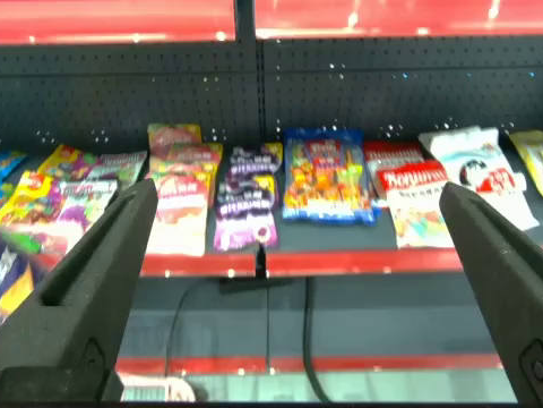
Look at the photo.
Query: I need to know: is pixel (367, 241) nearer the camera than pixel (37, 355) is? Yes or no?
Result: no
Query: what depth is pixel (408, 181) at
(in cm) A rough figure will do.
Result: roughly 67 centimeters
Query: distance camera pixel (291, 297)
(in cm) A rough figure will do.
Result: roughly 100 centimeters
Query: camera to pixel (284, 220) distance pls
(in cm) A rough figure will do.
Result: roughly 66 centimeters
Query: Camera distance of pixel (312, 249) in cm? A rough figure will do.
Result: roughly 63 centimeters
Query: How far does the camera sit from pixel (186, 168) in cm? A rough figure will do.
Result: roughly 72 centimeters
Query: how far is pixel (186, 168) from pixel (312, 249) in real life
(in cm) A rough figure will do.
Result: roughly 29 centimeters
